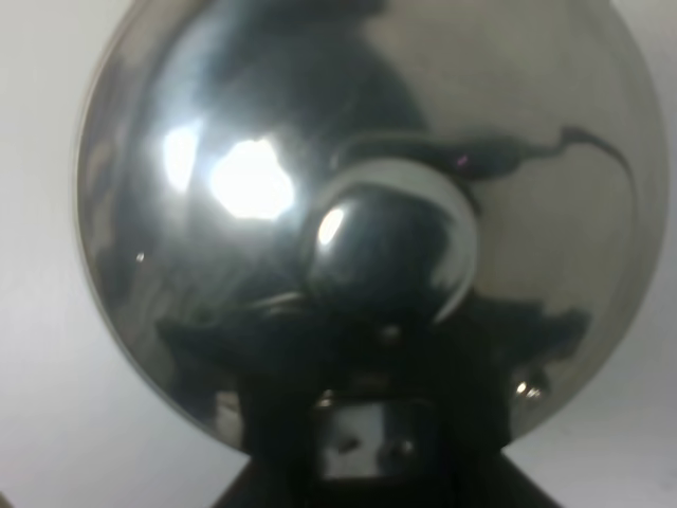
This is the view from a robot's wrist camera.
Input: So how far away from us is point (4, 275) in this picture? Roughly is fine.
Output: 22 cm.
Input: how far away is point (4, 275) from point (14, 143)
Roughly is fine.
Output: 4 cm.
Input: Checking: how far is point (651, 421) from my camera right now? Roughly is fine.
Output: 21 cm.
Input: Point (56, 40) is how far from the camera? Roughly is fine.
Output: 21 cm.
